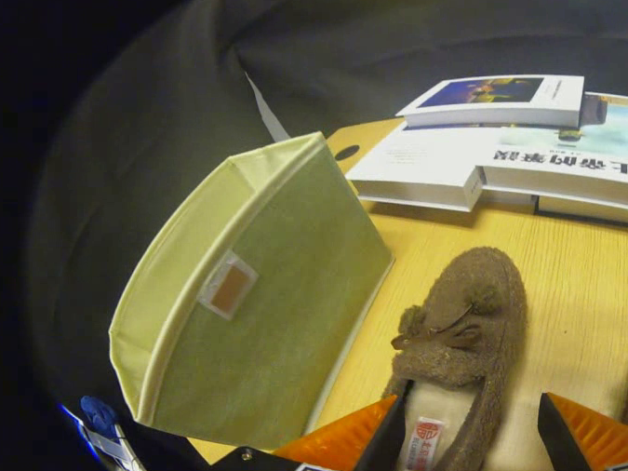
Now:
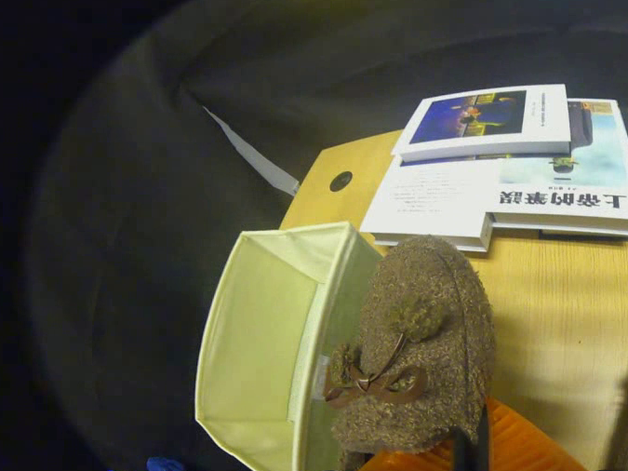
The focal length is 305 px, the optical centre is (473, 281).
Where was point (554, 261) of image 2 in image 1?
[548, 237]
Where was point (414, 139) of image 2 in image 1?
[423, 104]
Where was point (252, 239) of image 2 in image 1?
[233, 163]
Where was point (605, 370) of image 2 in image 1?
[595, 368]
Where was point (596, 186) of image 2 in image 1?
[603, 154]
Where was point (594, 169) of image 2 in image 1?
[603, 142]
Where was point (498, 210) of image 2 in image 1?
[489, 165]
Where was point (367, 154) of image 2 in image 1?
[379, 132]
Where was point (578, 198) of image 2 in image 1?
[581, 161]
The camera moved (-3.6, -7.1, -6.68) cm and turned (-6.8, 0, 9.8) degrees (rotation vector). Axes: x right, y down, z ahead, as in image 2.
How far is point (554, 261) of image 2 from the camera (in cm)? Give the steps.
Same point in image 1: (548, 237)
Lens distortion: too large to triangulate
Estimated depth ≈ 36.3 cm
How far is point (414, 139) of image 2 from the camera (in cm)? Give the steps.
Same point in image 1: (423, 104)
Lens distortion: too large to triangulate
Estimated depth ≈ 38.3 cm
